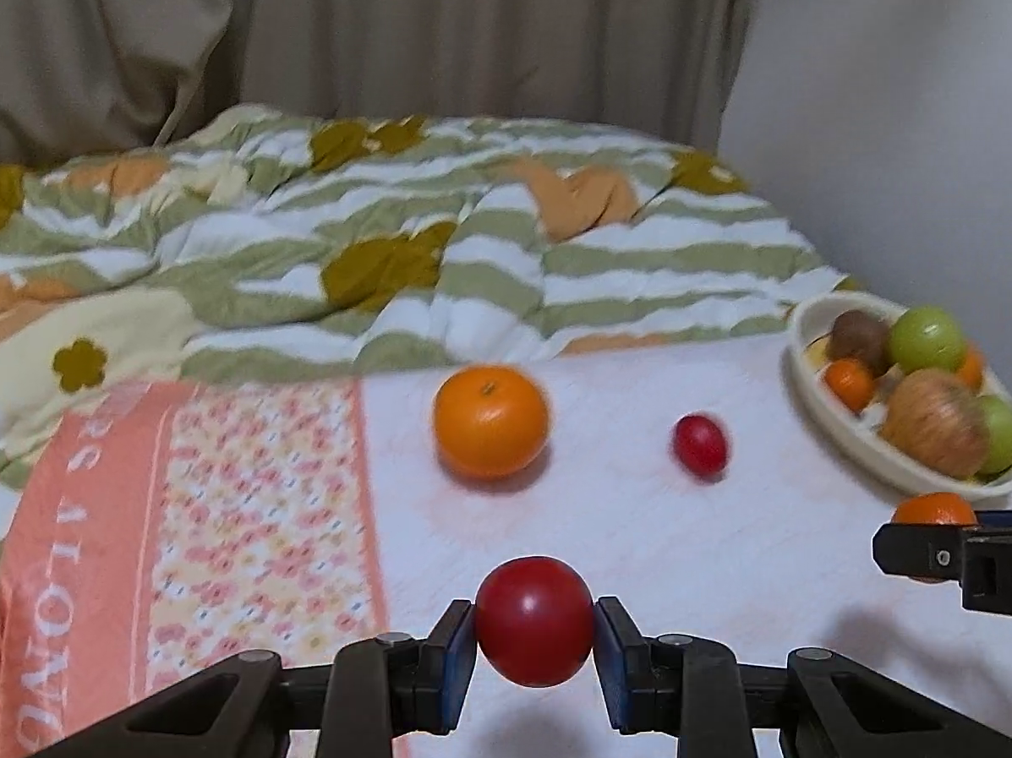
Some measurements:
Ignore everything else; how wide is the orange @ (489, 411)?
54 millimeters

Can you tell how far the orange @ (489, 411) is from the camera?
288 millimeters

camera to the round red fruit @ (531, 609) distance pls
138 millimeters

